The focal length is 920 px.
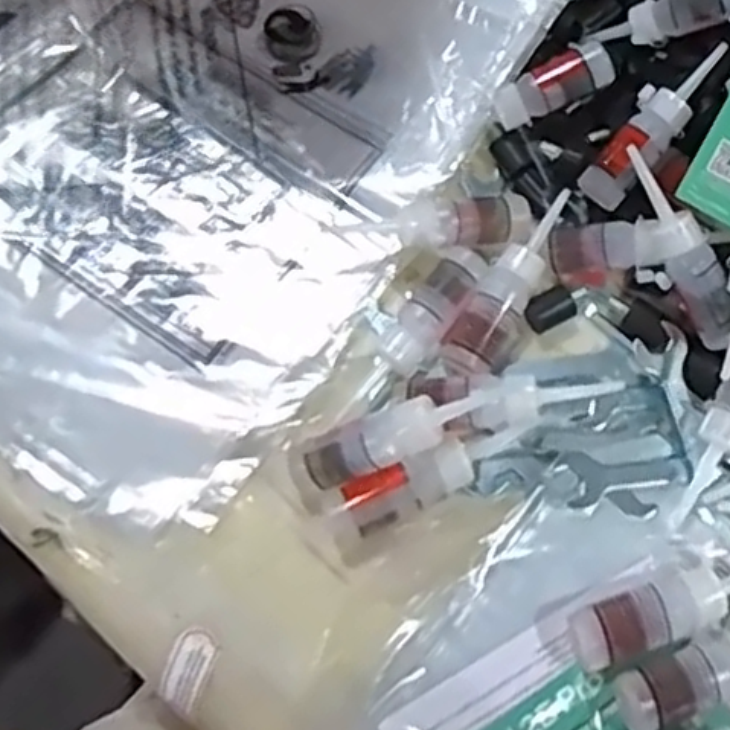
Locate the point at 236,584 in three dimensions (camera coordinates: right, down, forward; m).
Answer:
(-0.055, 0.097, 0.458)

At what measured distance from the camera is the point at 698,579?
1.386 feet

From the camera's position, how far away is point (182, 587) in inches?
18.11

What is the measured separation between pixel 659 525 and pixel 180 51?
36.9cm

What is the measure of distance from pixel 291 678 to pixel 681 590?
17.8 centimetres

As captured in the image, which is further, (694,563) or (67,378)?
(67,378)

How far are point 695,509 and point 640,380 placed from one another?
71 millimetres

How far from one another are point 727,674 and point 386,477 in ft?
0.571

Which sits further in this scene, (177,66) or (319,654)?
(177,66)

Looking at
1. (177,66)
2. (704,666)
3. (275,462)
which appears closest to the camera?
(704,666)

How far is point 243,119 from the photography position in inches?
20.25

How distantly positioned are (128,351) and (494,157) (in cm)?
21.8

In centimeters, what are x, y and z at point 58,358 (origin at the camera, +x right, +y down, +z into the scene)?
(-14.6, -0.7, 48.3)

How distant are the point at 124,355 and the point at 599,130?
10.79 inches

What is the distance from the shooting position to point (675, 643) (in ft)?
1.368

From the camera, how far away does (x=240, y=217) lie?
50.1 cm

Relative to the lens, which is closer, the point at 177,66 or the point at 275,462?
the point at 275,462

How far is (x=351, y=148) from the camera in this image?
1.653 ft

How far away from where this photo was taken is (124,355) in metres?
0.481

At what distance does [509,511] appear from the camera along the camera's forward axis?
1.474ft

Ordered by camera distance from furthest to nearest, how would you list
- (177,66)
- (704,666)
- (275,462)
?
(177,66) → (275,462) → (704,666)

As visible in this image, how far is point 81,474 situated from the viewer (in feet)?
1.556

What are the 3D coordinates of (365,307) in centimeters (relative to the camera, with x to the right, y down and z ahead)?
(0.1, -3.2, 48.3)
